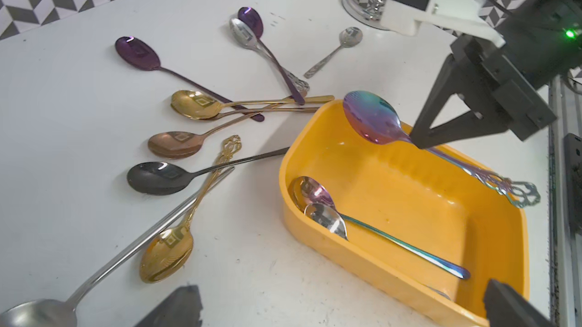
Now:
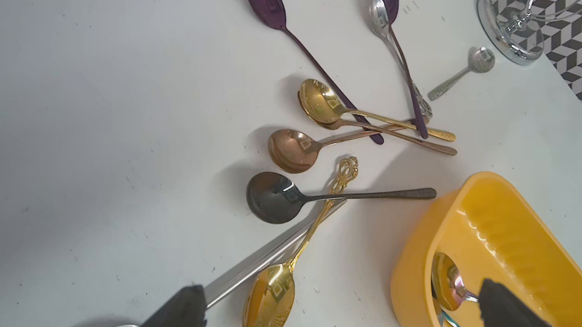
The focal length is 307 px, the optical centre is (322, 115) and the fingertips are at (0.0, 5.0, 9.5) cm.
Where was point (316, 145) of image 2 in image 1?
[198, 136]
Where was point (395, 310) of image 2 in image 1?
[293, 233]
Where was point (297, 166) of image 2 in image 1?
[177, 153]
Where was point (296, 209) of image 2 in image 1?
[183, 183]
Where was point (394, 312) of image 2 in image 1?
[293, 235]
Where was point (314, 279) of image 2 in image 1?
[213, 230]
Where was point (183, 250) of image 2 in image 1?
[86, 239]
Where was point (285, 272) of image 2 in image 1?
[178, 228]
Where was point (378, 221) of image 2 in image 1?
[268, 175]
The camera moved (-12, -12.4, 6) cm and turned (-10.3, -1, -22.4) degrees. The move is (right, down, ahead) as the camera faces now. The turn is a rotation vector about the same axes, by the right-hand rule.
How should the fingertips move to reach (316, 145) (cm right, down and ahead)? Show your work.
Match in image 1: (198, 136)
Lens distortion: small
With the camera's turn undone = (198, 136) rotated by (10.3, 1, 22.4) degrees = (214, 34)
Disparity in y = 34 - 145 = -111 px
Pixels from centre = 34 - 115 = -81 px
Depth = (focal length · move down - pixels from centre · move ahead) / disparity = (307 · (-12.4) - (-81) · 6) / (-111) = (-3806.8 - (-486)) / (-111) = -3320.8 / (-111) = 29.9 cm
Right of the camera = (x - centre x) · depth / focal length = (316 - 322) · 29.9 / 307 = -0.6 cm
Down from the camera = (y - centre y) · depth / focal length = (145 - 115) · 29.9 / 307 = 2.9 cm
From the fingertips = (right, down, depth) - fingertips = (-0.6, 2.9, 29.9) - (0.0, 5.0, 9.5) = (-0.6, -2.1, 20.4) cm
Would closing now pinch that exact spot? no
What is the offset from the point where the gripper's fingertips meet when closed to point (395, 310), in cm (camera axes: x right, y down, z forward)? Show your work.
Match in image 1: (293, 233)
Lens distortion: small
With the camera's turn undone = (293, 233) rotated by (10.3, 1, 22.4) degrees = (269, 157)
Disparity in y = 157 - 310 = -153 px
Pixels from centre = 157 - 115 = 42 px
Depth = (focal length · move down - pixels from centre · move ahead) / disparity = (307 · (-12.4) - 42 · 6) / (-153) = (-3806.8 - 252) / (-153) = -4058.8 / (-153) = 26.5 cm
Right of the camera ≈ 6.2 cm
Down from the camera ≈ 15.8 cm
From the fingertips = (right, down, depth) - fingertips = (6.2, 15.8, 26.5) - (0.0, 5.0, 9.5) = (6.2, 10.8, 17.0) cm
Would closing now pinch that exact spot? no
